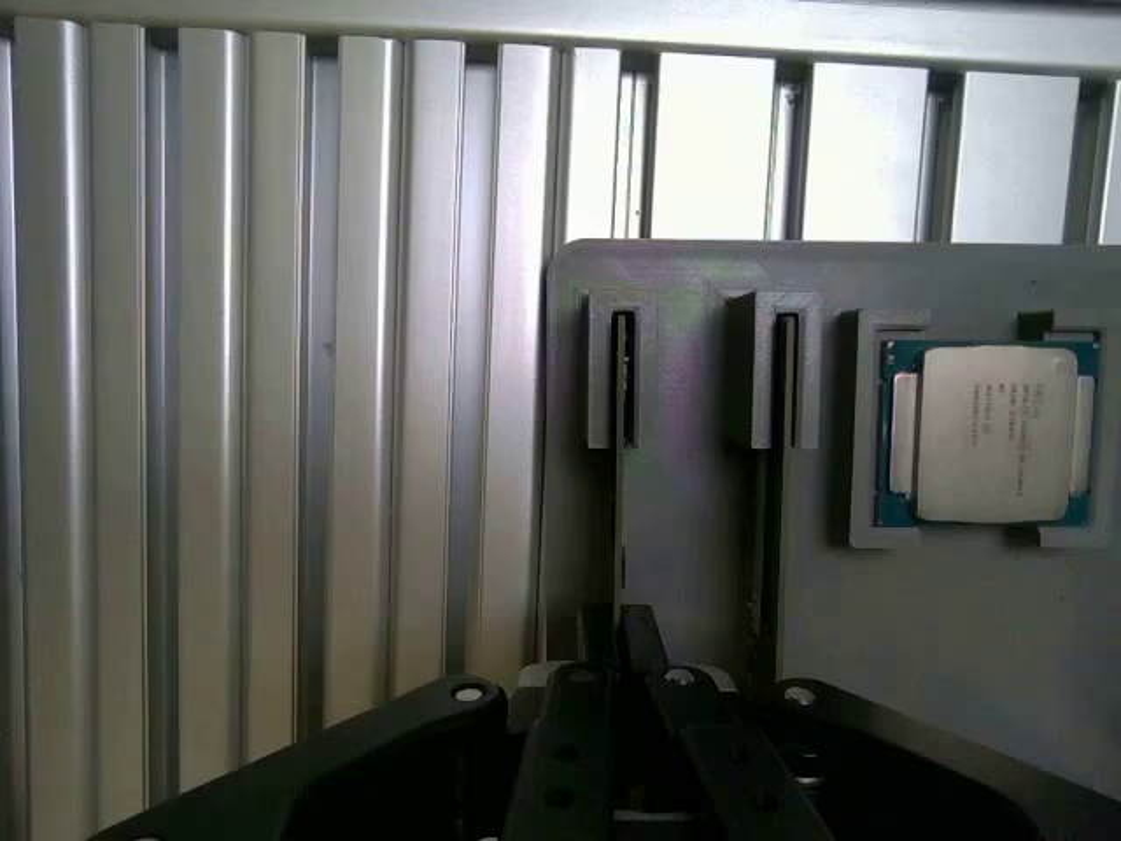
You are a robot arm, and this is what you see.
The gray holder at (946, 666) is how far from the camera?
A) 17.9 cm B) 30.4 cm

A

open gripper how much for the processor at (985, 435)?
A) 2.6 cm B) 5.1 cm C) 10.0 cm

B

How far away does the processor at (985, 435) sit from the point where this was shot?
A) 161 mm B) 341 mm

A

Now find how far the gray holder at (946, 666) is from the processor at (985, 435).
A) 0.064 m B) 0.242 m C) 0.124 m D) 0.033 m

A

